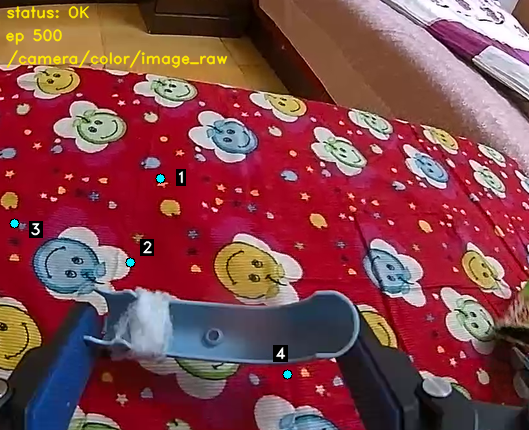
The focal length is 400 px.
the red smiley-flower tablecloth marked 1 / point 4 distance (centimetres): 11
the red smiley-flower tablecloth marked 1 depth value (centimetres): 19
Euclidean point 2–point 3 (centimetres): 5
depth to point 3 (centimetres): 14
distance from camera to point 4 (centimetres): 14
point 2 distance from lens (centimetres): 15
